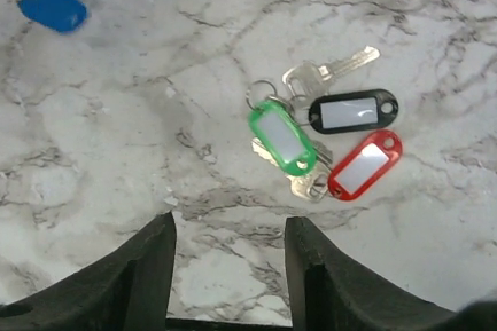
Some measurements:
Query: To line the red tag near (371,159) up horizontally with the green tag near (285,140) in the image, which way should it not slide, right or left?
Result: right
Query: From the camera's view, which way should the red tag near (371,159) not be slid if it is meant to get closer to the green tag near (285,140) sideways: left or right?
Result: right
